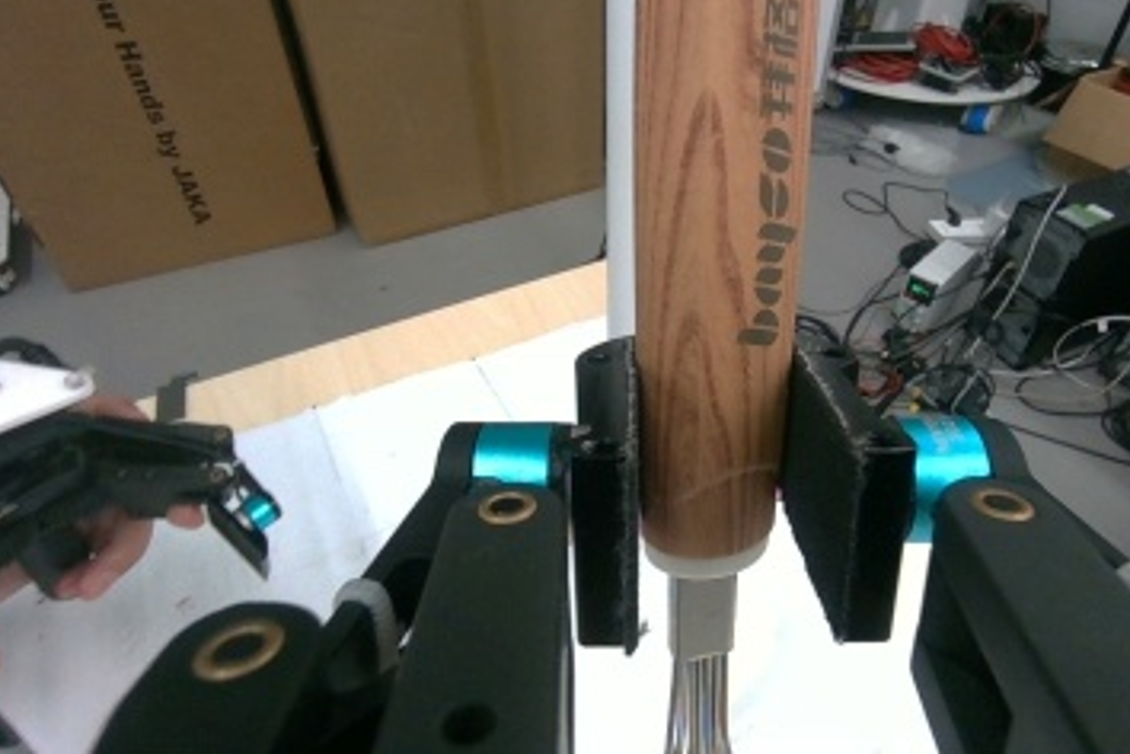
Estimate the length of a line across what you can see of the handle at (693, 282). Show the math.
Physical size ≈ 2.1 cm
Edge pixels: (636, 282), (796, 282)
Apparent size = 796 - 636 = 160 px
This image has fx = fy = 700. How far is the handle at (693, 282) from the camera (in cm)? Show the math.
Depth = focal length · physical size / apparent size = 700 · 2.1 / 160 = 9.2 cm
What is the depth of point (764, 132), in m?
0.08
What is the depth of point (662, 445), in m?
0.10
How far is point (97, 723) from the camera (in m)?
0.36
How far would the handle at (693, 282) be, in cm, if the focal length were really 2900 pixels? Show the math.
Depth = focal length · physical size / apparent size = 2900 · 2.1 / 160 = 38.1 cm
